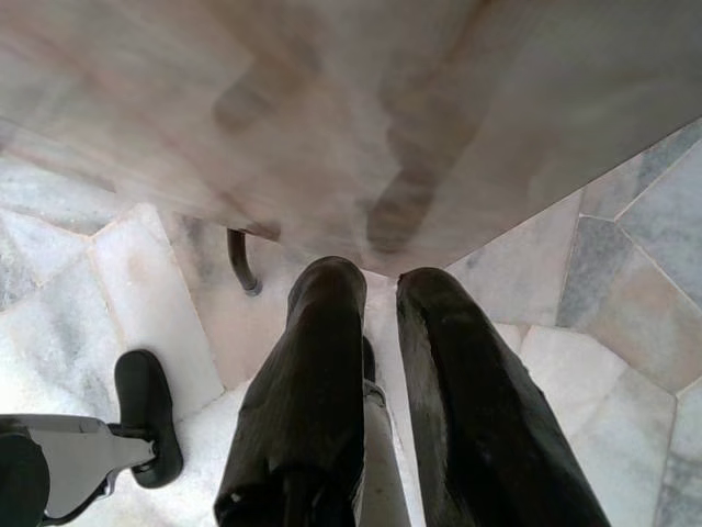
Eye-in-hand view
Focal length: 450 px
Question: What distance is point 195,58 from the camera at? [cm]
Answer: 10.5 cm

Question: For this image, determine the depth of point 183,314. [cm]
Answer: 64.1 cm

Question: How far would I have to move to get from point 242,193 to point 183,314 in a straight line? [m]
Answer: 0.483 m

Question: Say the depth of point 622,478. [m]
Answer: 0.628 m

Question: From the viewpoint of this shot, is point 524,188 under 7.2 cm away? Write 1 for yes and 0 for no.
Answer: 0

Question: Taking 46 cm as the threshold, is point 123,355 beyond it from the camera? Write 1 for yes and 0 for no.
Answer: 1

